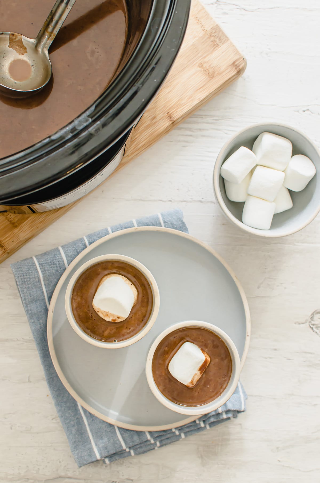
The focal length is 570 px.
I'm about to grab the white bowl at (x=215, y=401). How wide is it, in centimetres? It's about 9.1 cm across.
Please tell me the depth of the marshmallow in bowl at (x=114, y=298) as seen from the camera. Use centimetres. Somewhere near 53.2 cm.
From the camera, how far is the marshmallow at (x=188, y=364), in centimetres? The marshmallow at (x=188, y=364) sits about 54.4 cm away.
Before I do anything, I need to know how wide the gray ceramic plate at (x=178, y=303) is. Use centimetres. Around 20.9 cm, I'd say.
